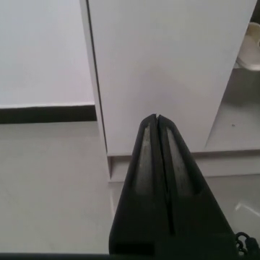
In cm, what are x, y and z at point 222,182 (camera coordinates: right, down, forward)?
(29.1, 16.4, 73.3)

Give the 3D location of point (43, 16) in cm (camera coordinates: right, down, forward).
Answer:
(-22.1, -29.0, 62.0)

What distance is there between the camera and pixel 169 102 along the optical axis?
1.573ft

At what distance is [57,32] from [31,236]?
543 mm

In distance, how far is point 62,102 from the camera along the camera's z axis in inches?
32.53

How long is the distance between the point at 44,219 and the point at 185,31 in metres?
0.580

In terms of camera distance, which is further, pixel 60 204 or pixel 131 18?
pixel 60 204

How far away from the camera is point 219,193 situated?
708 millimetres

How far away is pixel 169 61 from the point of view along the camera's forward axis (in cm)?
41.1

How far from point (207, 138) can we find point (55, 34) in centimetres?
48.5

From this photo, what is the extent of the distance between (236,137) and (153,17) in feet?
1.455

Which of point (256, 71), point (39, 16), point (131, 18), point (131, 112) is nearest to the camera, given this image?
point (131, 18)

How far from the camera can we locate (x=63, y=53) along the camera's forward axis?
0.696 metres

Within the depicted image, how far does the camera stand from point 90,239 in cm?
61.5

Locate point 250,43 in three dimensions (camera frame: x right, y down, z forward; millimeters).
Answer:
(282, -201, 545)

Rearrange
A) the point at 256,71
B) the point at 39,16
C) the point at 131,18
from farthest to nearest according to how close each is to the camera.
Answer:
the point at 256,71
the point at 39,16
the point at 131,18

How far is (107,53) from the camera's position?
0.393 meters

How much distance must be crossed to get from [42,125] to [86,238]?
442 mm

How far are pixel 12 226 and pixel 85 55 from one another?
1.679ft

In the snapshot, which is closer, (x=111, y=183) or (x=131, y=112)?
(x=131, y=112)

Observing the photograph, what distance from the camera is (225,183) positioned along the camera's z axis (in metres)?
0.731

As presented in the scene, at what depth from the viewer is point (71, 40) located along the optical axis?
669 millimetres
